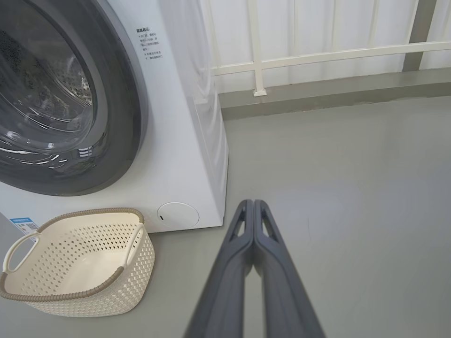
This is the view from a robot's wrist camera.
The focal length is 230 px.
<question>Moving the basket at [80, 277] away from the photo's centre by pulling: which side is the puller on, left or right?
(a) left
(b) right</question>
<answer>(a)</answer>
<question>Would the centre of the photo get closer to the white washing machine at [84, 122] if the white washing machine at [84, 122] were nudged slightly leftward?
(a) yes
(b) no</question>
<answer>(b)</answer>
